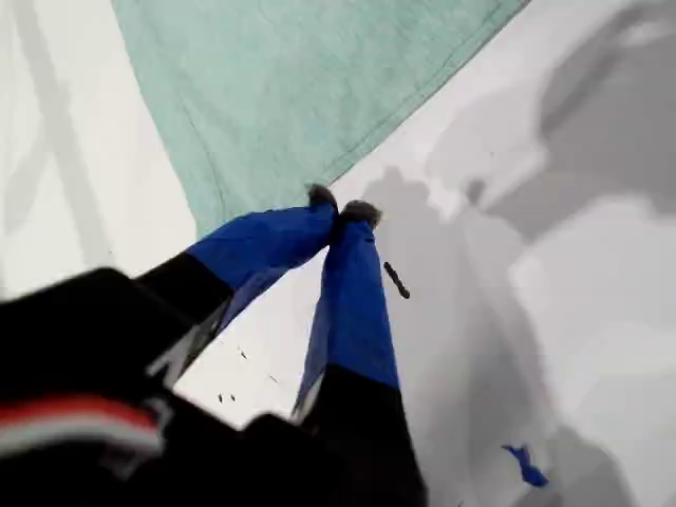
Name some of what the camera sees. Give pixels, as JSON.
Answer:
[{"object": "tshirt", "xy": [307, 86]}]

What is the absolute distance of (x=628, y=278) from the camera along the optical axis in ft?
0.47

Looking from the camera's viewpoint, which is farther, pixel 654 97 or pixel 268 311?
pixel 268 311

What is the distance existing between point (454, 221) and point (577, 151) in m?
0.04

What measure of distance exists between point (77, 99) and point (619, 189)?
0.31 meters

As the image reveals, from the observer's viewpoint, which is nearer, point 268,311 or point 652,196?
point 652,196

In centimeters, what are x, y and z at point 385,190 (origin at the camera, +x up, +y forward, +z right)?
(2.2, 18.2, 1.8)

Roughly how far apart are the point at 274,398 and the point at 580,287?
0.13 m

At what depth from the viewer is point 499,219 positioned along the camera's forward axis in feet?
0.53

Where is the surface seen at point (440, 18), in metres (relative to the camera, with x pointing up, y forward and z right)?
(0.075, 0.166, 0.034)

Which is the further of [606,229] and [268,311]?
[268,311]

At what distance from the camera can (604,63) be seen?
142mm

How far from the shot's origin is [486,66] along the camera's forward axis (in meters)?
0.16

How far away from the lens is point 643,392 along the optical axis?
0.15m

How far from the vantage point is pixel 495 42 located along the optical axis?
15.6 cm

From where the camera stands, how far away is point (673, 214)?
0.14 m

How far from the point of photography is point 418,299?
0.588 feet
